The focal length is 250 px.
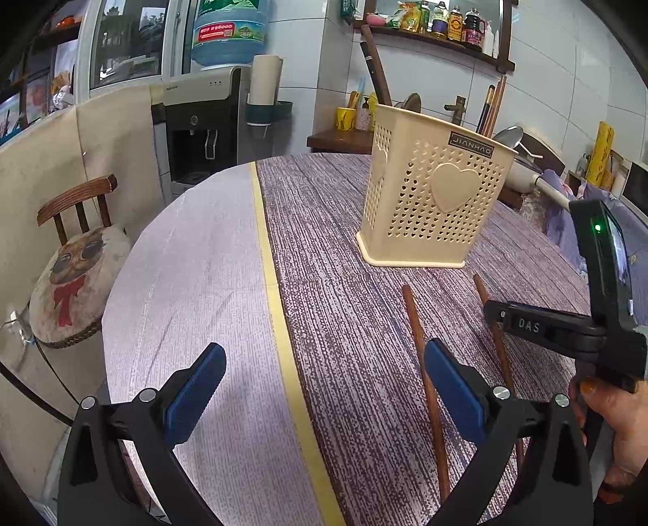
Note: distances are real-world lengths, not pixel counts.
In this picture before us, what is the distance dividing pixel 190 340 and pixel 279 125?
2.975 feet

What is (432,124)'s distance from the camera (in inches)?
6.13

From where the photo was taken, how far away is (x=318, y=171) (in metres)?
0.453

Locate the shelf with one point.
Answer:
(444, 43)

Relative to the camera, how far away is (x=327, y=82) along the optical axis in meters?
0.753

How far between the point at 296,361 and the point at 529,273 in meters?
0.359

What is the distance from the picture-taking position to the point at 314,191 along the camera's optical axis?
0.371 meters

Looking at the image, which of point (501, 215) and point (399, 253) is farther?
point (501, 215)

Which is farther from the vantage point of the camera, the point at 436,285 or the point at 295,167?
the point at 295,167

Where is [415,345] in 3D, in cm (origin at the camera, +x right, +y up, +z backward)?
(7.2, -5.9, -18.2)

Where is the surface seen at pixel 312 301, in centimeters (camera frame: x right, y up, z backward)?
(-1.1, -2.5, -20.7)

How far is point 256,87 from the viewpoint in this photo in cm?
55.8

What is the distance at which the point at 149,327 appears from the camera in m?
0.162

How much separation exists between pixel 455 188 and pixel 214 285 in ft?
0.773

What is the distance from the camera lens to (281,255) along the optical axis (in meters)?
0.247

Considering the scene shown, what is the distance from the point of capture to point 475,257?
29.1cm

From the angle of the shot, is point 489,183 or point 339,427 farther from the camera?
point 489,183

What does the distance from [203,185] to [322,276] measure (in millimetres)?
282
